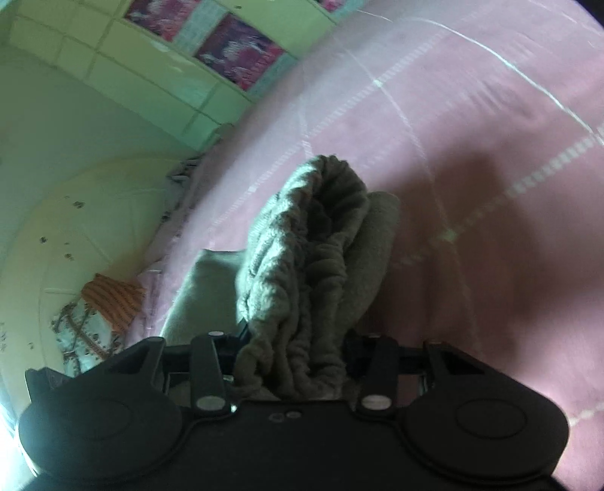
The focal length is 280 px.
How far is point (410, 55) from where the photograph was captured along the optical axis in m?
0.31

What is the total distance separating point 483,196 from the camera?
0.533 feet

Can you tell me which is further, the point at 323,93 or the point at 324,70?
the point at 324,70

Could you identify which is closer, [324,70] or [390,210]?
[390,210]

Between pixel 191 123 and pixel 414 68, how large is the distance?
74.67 inches

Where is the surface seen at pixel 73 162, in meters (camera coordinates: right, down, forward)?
(-1.273, -0.548, 1.122)

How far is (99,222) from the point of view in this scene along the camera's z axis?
113.9 centimetres

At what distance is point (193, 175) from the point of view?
1.29m

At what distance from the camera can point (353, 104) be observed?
0.38 meters

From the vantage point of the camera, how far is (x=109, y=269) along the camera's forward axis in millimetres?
1099

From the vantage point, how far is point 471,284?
0.485 ft

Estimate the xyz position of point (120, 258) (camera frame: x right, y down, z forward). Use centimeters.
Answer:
(-86.9, -0.2, 116.3)

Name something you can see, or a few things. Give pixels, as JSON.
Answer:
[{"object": "gathered waistband", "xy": [302, 264]}]

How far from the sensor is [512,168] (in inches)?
5.86

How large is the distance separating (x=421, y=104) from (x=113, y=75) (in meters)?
2.15

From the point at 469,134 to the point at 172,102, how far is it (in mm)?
2021

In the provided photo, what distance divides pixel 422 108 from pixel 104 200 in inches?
59.53

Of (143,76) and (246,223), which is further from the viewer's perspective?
(143,76)
